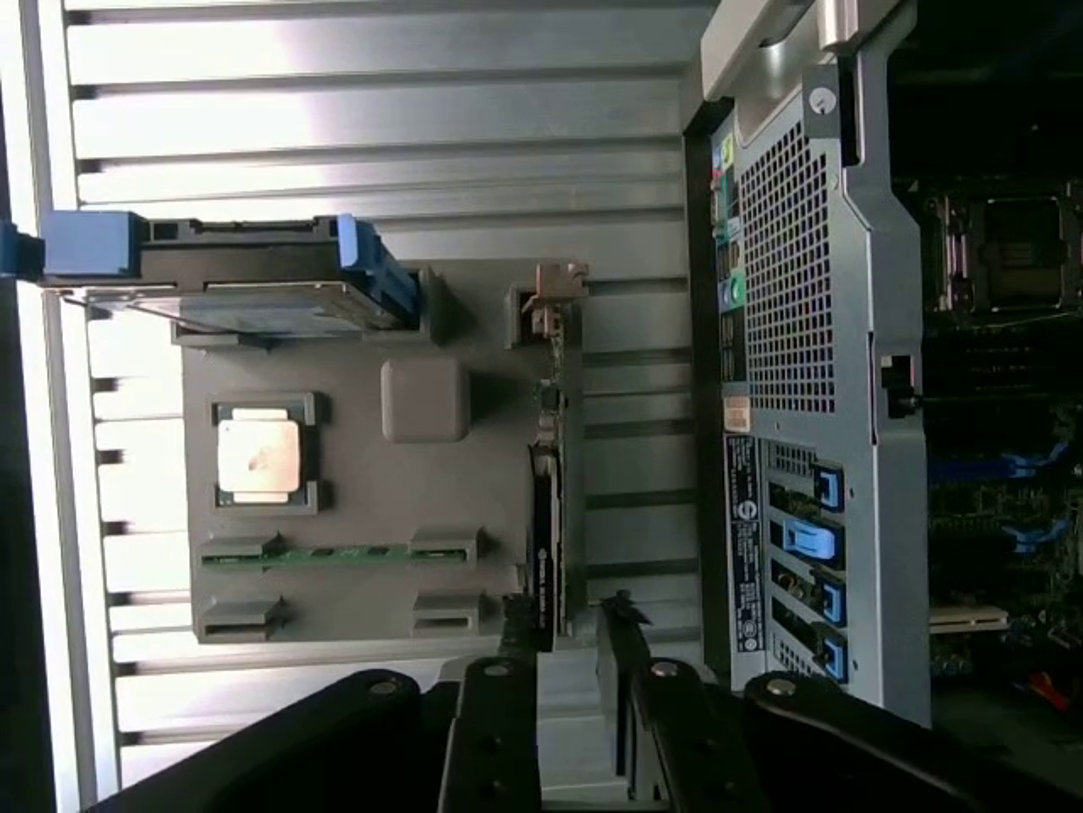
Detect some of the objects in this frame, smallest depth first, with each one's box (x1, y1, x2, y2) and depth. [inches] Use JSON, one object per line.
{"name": "cpu processor", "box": [213, 393, 320, 515], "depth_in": 13.6}
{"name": "gray fixture board", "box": [183, 261, 552, 642], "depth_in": 14.4}

